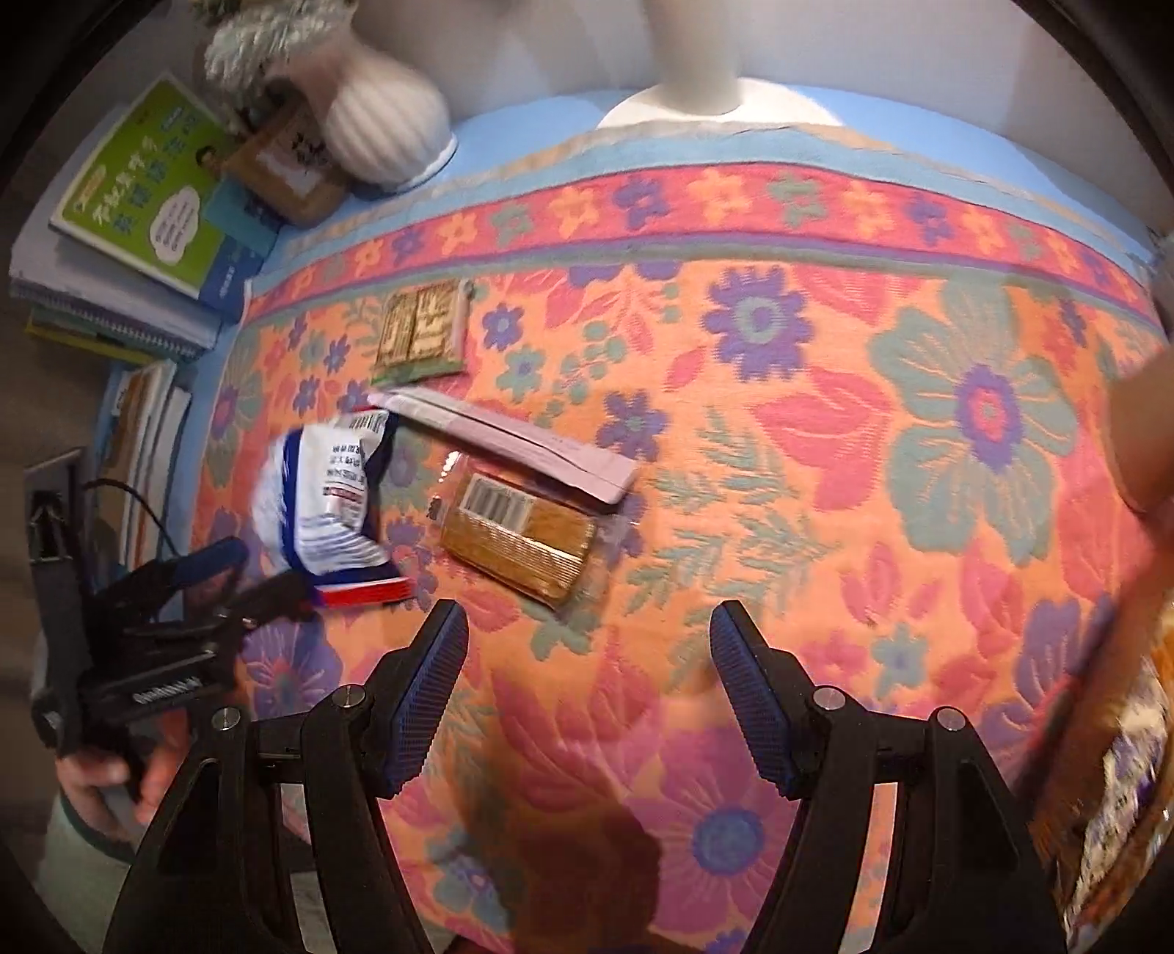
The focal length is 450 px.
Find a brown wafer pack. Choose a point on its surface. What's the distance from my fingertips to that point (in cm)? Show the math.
Where the fingertips would meet: at (586, 614), depth ≈ 12.9 cm
Brown wafer pack: at (517, 539), depth ≈ 17.5 cm
Forward = object depth − fingertip depth = 17.5 − 12.9 = 4.6 cm
Right of the fingertips ≈ -2.6 cm
Down from the fingertips ≈ -1.7 cm
Distance = √(forward² + right² + down²) = √(4.6² + (-2.6)² + (-1.7)²) = 5.6 cm
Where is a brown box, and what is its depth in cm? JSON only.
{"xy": [287, 166], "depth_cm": 24.9}
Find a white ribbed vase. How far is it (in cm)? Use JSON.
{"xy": [386, 128], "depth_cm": 21.4}
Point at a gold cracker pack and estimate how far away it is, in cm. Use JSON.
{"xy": [422, 326], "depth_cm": 20.6}
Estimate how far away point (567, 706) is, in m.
0.17
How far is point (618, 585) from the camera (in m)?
0.17
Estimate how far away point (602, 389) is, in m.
0.19
